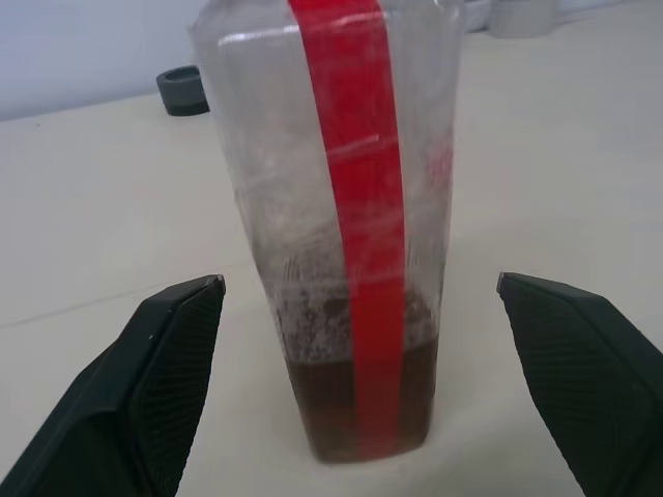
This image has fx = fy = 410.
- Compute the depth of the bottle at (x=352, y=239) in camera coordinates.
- about 8.9cm
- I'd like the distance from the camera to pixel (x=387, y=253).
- about 9.2cm
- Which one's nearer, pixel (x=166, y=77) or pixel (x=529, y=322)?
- pixel (x=529, y=322)
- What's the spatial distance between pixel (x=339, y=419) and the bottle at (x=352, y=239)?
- about 6.3cm
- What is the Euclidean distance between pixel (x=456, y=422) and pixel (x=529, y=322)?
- about 6.3cm
